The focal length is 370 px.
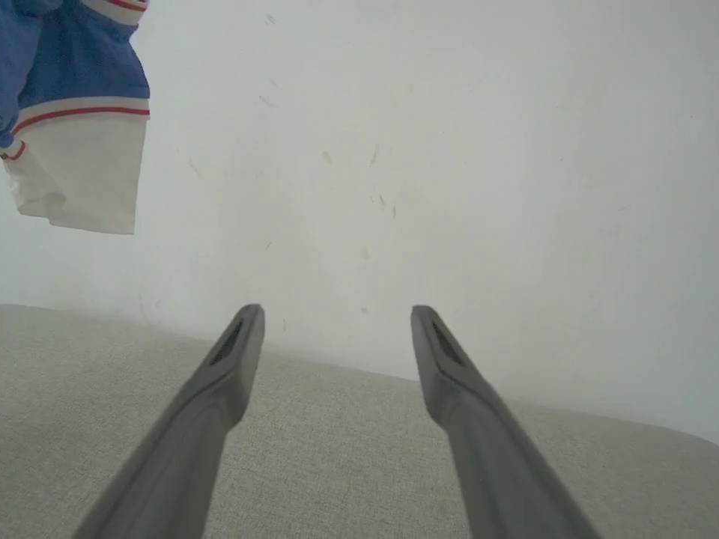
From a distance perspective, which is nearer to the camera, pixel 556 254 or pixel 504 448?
pixel 504 448

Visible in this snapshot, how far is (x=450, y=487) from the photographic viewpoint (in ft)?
1.00

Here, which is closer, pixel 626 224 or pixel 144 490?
pixel 144 490

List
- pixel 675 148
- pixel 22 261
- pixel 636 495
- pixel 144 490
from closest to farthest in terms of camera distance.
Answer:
pixel 144 490 → pixel 636 495 → pixel 675 148 → pixel 22 261

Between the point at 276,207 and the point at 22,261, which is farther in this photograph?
the point at 22,261

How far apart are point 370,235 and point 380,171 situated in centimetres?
8.7

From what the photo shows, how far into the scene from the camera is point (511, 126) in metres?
0.45

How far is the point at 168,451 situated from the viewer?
0.06 m

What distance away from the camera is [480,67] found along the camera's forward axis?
43.3cm

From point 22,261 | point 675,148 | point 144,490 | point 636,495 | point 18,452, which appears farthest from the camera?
point 22,261

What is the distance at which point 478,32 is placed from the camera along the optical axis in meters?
0.42

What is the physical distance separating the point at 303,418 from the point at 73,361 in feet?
0.92

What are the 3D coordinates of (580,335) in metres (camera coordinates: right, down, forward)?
(0.293, 0.088, 0.506)

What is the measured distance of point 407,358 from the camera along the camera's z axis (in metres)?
0.56

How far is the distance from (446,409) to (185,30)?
59.3 centimetres

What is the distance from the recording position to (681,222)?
17.42 inches

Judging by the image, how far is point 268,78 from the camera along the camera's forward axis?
1.573 feet

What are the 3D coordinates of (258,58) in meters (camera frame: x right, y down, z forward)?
(-0.132, -0.278, 0.474)

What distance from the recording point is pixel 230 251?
568 mm

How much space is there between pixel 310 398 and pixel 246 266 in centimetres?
25.9

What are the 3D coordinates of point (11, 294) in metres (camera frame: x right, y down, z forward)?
(-0.701, 0.051, 0.691)

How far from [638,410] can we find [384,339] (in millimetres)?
363

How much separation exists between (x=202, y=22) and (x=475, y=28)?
0.35 metres
